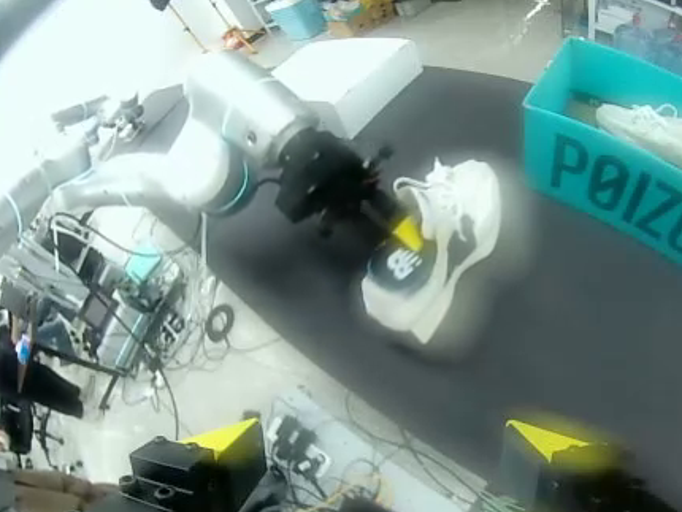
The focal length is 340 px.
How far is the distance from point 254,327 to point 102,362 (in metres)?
1.13

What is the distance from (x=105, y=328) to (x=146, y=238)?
3.368 ft

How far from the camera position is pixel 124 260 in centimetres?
246.0

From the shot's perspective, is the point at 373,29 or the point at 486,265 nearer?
the point at 486,265

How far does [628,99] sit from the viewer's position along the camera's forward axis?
40.1cm

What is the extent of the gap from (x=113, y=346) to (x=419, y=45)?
3.08 m

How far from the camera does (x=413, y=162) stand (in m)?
0.58

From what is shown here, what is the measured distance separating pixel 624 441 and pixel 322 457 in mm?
960

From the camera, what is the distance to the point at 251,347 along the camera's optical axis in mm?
1483

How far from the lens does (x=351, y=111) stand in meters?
0.65

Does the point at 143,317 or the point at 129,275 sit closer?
the point at 143,317

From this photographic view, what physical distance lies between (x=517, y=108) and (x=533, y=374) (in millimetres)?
511

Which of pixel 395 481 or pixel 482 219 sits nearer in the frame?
pixel 482 219

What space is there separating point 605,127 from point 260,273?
2.202 ft

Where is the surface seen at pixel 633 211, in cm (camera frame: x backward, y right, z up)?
(-32.0, 38.4, 7.9)

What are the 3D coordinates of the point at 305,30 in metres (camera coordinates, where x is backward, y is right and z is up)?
(-3.170, -0.491, 2.565)

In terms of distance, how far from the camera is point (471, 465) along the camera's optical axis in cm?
31.4

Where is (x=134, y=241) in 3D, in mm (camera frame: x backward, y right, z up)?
(-2557, -1829, 191)

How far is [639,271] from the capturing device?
325mm

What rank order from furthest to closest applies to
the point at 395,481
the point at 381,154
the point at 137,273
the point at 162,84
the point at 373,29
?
the point at 162,84 > the point at 373,29 > the point at 137,273 > the point at 395,481 > the point at 381,154

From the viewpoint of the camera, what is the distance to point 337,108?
0.62 metres

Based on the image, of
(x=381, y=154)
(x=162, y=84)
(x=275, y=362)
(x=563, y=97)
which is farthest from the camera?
(x=162, y=84)

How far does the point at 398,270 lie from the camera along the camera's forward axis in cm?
36.1
